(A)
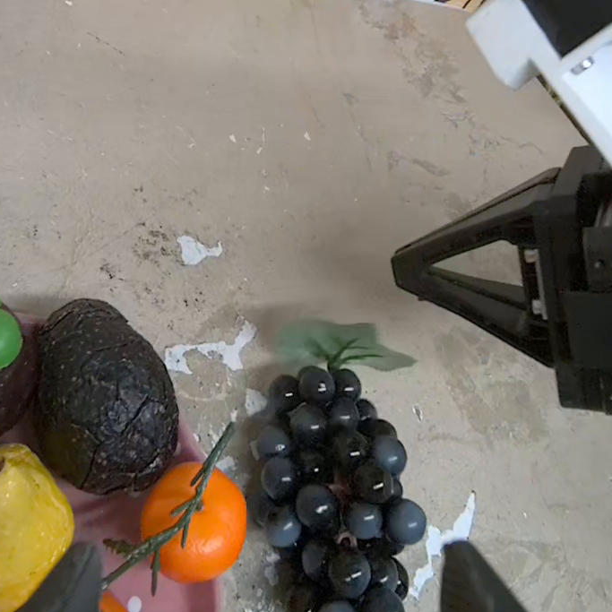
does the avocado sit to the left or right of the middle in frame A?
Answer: left
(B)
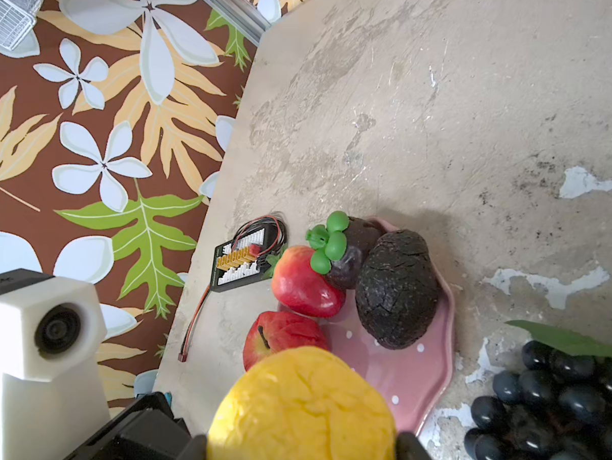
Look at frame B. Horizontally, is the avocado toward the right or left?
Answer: right
